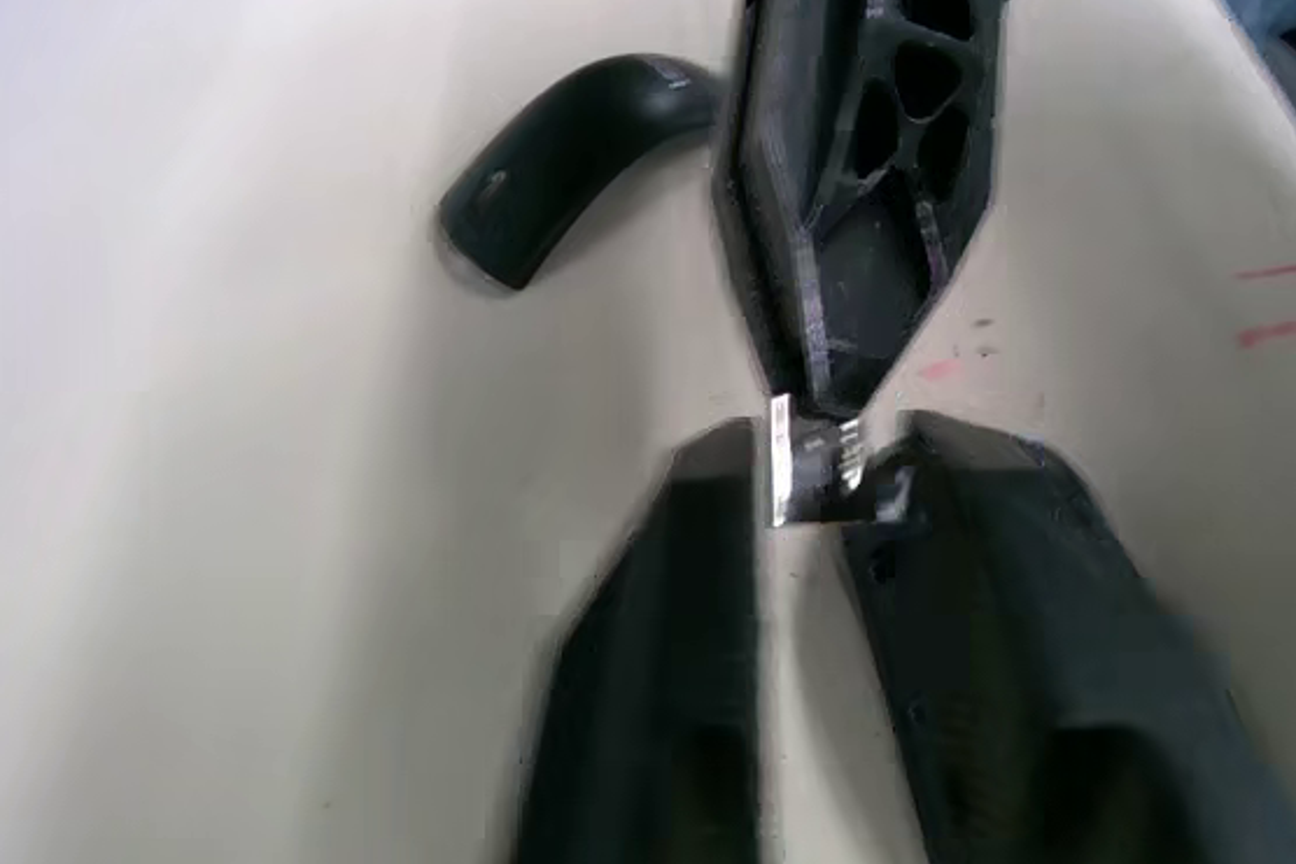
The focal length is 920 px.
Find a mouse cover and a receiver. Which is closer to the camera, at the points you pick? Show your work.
Mouse cover: at (569, 166), depth ≈ 28.8 cm
Receiver: at (812, 464), depth ≈ 9.4 cm
Depths: 9.4 < 28.8
Closer: receiver
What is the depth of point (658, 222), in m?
0.297
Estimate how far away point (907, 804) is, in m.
0.186
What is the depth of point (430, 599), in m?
0.232
